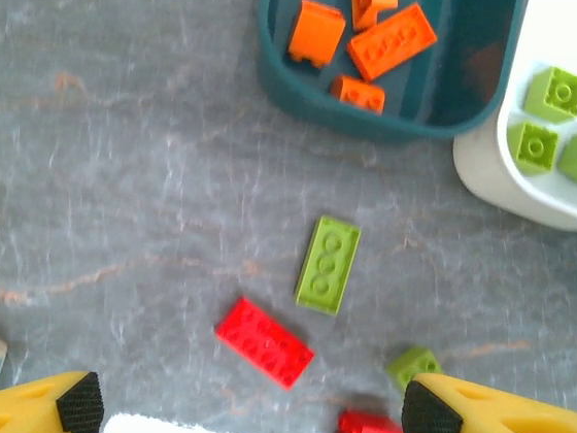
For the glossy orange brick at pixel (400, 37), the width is 3.4 cm.
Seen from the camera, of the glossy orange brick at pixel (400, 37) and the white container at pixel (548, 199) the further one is the glossy orange brick.
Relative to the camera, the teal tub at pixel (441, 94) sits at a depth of 30.6 cm.
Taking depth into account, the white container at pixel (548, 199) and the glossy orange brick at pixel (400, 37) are 15.5 cm apart.
